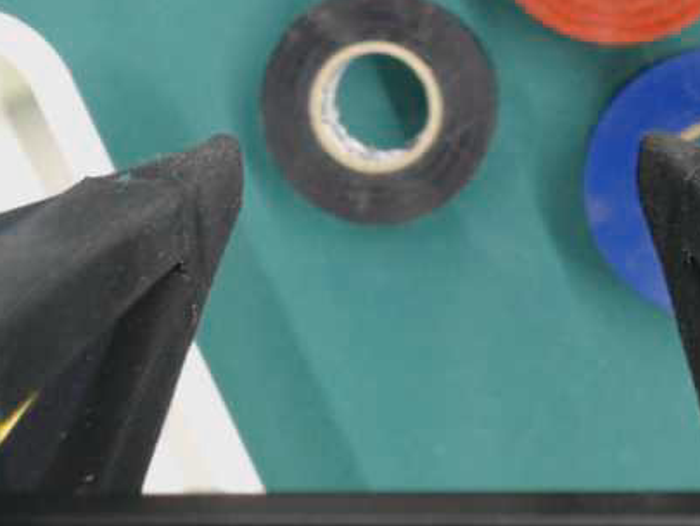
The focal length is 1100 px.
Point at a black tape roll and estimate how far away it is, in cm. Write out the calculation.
Location: (294, 111)
Endpoints: (261, 106), (495, 106)
Span in pixels = 495 - 261 = 234 px
Physical span ≈ 6.8 cm
Depth = focal length × physical span / span in pixels = 1100 × 6.8 / 234 = 32.0 cm
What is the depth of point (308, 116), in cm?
31.9
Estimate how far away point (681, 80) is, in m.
0.301
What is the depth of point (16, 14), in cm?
34.6
